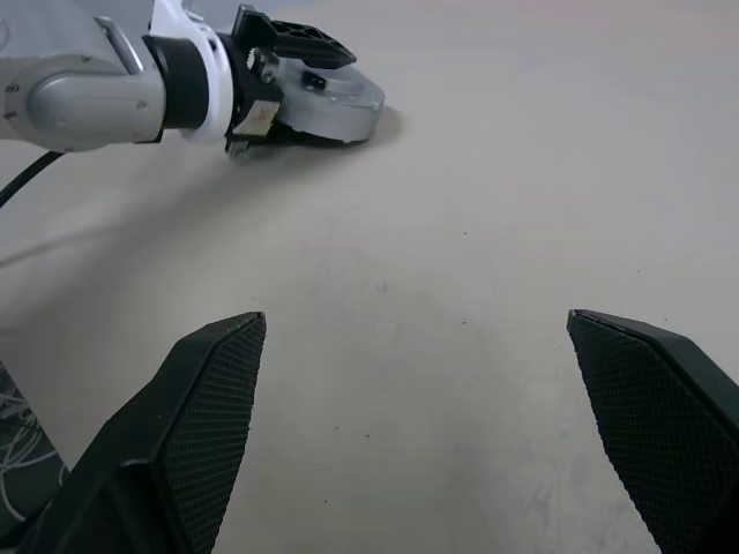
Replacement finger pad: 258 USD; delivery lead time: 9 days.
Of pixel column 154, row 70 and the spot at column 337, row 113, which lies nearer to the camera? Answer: pixel column 154, row 70
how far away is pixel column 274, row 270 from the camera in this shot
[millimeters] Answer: 229 millimeters
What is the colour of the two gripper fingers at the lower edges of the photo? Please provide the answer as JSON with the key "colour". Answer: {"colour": "black"}
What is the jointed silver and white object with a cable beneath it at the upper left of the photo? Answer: It appears to be a robotic arm.
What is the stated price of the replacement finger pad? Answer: 258 USD
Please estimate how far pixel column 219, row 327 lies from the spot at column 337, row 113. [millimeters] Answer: 214 millimeters
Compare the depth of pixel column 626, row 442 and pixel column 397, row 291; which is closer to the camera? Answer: pixel column 626, row 442
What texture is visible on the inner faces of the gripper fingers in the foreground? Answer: The inner faces have a fine, grid-like ridged texture.
